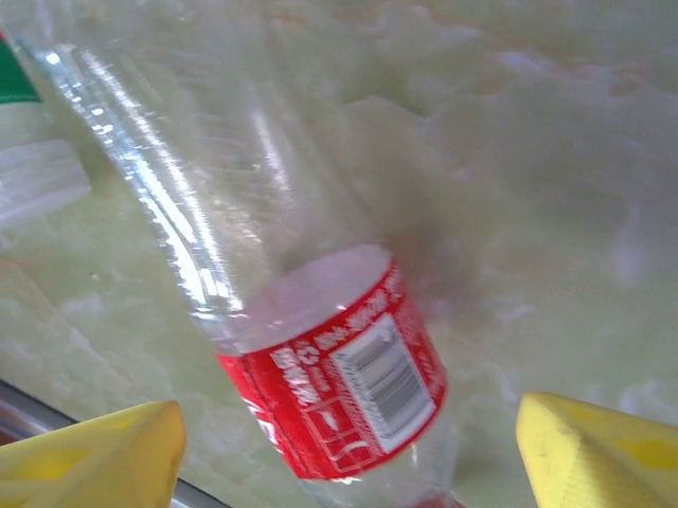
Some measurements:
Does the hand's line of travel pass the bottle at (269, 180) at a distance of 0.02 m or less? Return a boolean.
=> False
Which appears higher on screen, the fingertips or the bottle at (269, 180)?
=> The bottle at (269, 180)
